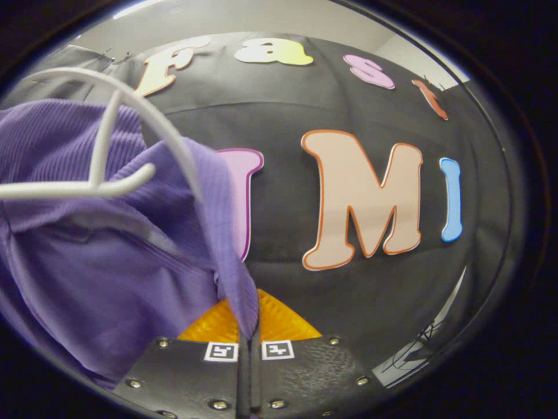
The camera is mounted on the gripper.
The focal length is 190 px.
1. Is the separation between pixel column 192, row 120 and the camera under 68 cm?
yes
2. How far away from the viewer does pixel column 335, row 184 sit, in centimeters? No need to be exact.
Somewhere near 33 cm.
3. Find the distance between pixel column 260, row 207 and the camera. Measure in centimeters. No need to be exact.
Its depth is about 33 cm.
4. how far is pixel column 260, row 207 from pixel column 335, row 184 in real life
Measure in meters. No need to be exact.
Approximately 0.15 m.
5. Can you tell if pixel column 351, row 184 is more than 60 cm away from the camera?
no
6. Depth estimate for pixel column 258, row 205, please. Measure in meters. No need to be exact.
Estimated at 0.33 m.
